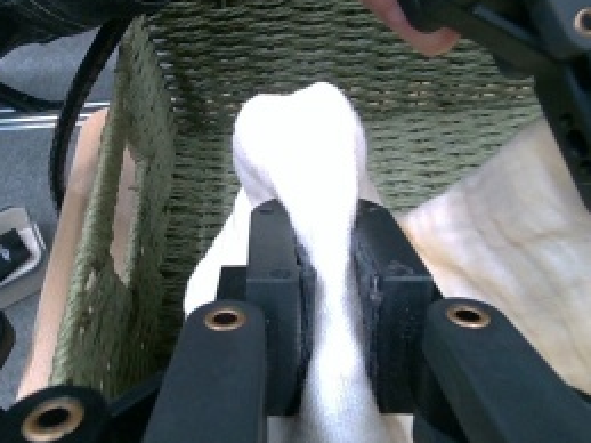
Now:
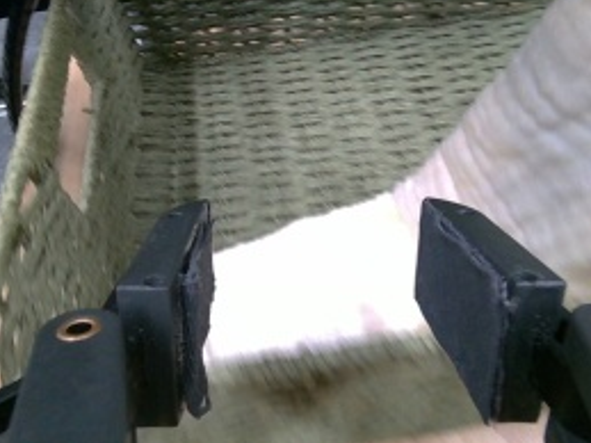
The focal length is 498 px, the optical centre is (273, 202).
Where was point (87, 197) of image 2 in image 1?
[130, 271]
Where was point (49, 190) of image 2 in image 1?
[104, 276]
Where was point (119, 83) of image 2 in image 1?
[158, 154]
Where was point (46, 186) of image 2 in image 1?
[103, 272]
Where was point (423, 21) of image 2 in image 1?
[435, 107]
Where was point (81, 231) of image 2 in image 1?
[124, 304]
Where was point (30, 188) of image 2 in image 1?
[92, 276]
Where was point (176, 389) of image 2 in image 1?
on the gripper
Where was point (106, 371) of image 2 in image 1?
on the gripper
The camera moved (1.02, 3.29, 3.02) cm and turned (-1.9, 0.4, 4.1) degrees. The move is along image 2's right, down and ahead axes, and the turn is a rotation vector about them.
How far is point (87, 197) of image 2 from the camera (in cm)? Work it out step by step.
Same point in image 1: (130, 271)
Lens distortion: small
Corrected for the turn = (130, 271) rotated by (1.9, -0.4, -4.1) degrees = (132, 265)
Shift in y = 265 - 197 = 68 px
Pixels from centre = 265 - 202 = 63 px
Depth = (focal length * move down - pixels from centre * move ahead) / shift = (498 * 3.29 - 63 * 3.02) / 68 = (1638.42 - 190.26) / 68 = 1448.16 / 68 = 21.3 cm
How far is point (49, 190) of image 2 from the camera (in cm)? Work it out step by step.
Same point in image 1: (104, 276)
Lens distortion: small
Corrected for the turn = (104, 276) rotated by (1.9, -0.4, -4.1) degrees = (106, 271)
Shift in y = 271 - 190 = 81 px
Pixels from centre = 271 - 202 = 69 px
Depth = (focal length * move down - pixels from centre * move ahead) / shift = (498 * 3.29 - 69 * 3.02) / 81 = (1638.42 - 208.38) / 81 = 1430.04 / 81 = 17.7 cm
